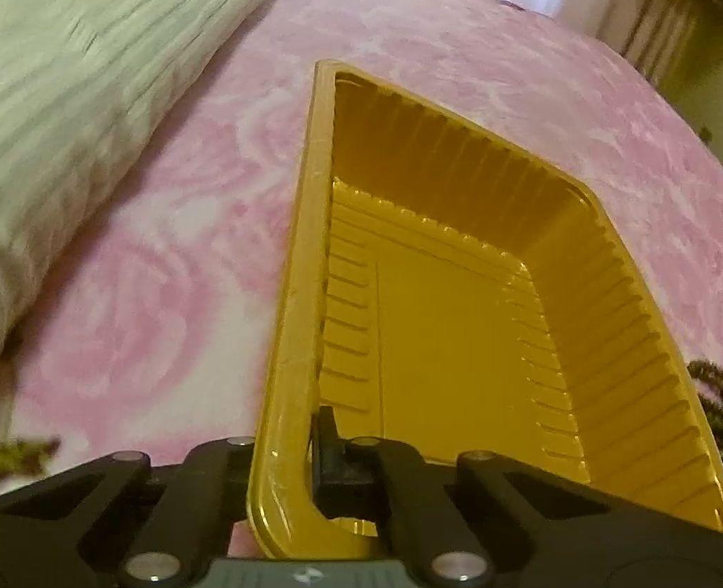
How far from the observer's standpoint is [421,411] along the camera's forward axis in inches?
8.75

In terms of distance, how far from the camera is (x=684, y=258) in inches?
17.71

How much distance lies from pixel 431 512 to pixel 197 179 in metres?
0.297

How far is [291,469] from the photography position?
10.7 cm

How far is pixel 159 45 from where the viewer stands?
1.017 ft

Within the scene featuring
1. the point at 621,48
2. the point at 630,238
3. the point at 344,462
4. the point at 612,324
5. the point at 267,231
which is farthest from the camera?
the point at 621,48

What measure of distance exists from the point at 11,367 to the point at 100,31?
0.214 m

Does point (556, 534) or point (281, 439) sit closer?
point (556, 534)

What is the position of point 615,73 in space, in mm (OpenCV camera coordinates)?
(550, -459, 946)

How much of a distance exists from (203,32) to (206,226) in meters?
0.192

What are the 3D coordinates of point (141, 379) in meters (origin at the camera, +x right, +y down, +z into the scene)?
(-0.097, 0.038, 0.215)

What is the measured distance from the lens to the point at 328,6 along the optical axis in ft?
2.445

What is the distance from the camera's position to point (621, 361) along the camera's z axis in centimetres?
24.7

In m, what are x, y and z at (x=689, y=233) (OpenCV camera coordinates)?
(0.369, -0.066, 0.497)

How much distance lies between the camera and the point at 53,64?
216mm

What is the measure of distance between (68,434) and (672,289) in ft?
1.474

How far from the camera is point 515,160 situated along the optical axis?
31.1 cm

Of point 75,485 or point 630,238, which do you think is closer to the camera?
point 75,485

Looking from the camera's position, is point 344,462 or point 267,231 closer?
point 344,462

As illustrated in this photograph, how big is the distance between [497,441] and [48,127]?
25.1cm

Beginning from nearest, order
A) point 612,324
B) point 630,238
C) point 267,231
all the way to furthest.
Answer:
1. point 612,324
2. point 267,231
3. point 630,238

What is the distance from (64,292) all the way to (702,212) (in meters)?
0.674

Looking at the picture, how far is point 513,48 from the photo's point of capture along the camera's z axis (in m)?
0.859
